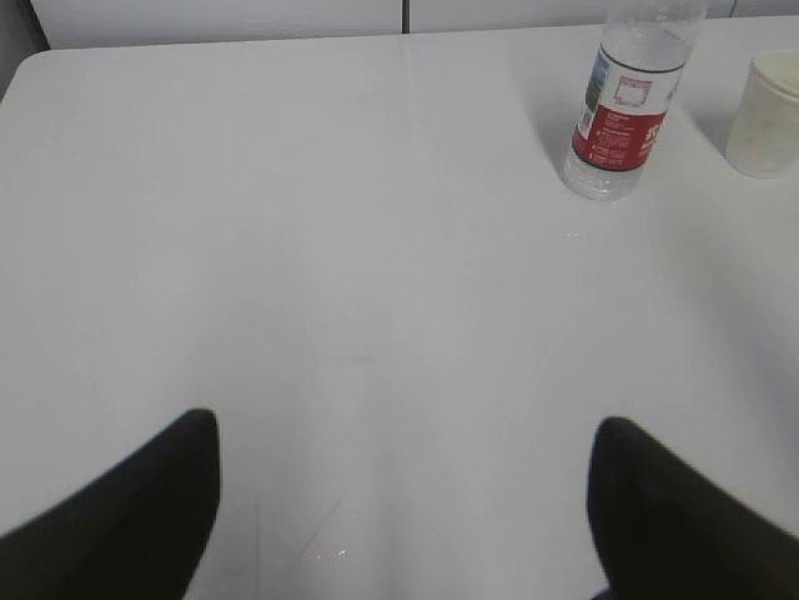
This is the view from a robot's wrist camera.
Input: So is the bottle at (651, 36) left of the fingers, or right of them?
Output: Right.
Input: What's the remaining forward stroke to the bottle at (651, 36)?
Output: 30.6 centimeters.
